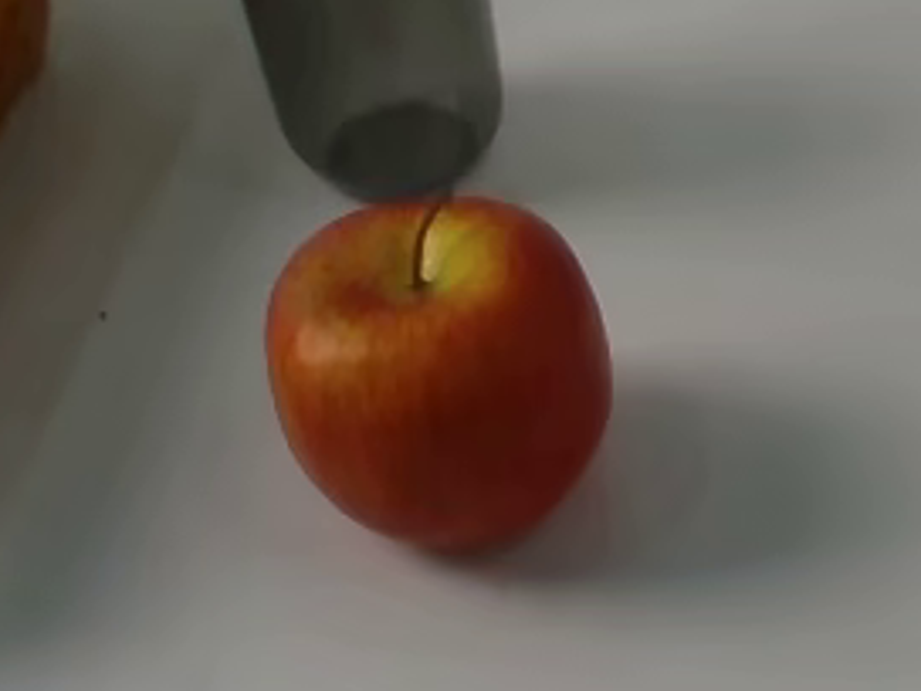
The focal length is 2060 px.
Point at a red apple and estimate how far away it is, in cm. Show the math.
Location: (438, 347)
Endpoints: (424, 204), (457, 551)
Size in pixels = √((457 − 424)² + (551 − 204)²) = 349 px
True size ≈ 8.0 cm
Distance = focal length × true size / size in pixels = 2060 × 8.0 / 349 = 47.2 cm
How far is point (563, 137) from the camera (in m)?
0.597
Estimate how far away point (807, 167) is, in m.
0.583
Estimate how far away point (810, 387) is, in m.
0.526
